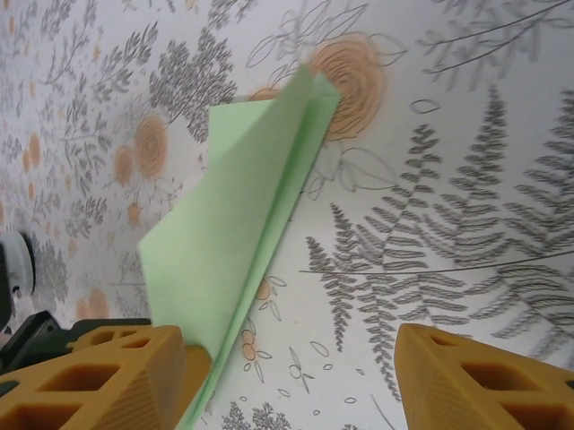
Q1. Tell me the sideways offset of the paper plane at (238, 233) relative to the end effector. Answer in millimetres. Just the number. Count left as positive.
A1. 22

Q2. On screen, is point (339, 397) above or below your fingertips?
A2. below

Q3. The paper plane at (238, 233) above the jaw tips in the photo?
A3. yes

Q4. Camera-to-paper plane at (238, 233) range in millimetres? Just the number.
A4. 150

